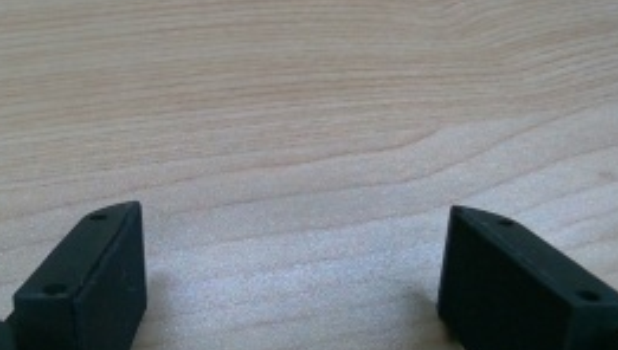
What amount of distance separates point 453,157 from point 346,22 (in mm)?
53

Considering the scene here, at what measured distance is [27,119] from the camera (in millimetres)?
127

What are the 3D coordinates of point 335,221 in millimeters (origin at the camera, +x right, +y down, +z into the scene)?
(6, 11, 121)

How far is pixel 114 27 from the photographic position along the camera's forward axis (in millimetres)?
148

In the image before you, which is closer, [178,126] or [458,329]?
[458,329]

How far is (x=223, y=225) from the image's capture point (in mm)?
117

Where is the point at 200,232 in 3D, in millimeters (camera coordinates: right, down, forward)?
(-25, 13, 115)

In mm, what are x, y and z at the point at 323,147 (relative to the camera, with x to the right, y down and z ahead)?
(3, -7, 132)

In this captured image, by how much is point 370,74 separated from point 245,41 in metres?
0.037

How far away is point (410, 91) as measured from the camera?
5.75 inches

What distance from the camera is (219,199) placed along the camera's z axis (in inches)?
4.74

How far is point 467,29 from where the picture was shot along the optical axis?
6.37 inches

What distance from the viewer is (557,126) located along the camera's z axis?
14.5 centimetres

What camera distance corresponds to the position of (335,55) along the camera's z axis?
0.493ft

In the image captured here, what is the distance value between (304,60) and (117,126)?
0.055m

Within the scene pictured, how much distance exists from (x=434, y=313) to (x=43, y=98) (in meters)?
0.111

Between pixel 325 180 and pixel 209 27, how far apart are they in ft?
0.200

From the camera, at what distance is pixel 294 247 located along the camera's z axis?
11.6 cm

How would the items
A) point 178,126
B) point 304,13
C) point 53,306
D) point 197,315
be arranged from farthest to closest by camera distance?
point 304,13 > point 178,126 > point 197,315 > point 53,306

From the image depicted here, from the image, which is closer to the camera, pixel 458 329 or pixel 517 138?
pixel 458 329

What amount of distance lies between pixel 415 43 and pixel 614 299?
0.103 meters

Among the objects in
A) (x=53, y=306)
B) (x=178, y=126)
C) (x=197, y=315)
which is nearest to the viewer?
(x=53, y=306)

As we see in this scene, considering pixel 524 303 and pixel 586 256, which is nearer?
pixel 524 303
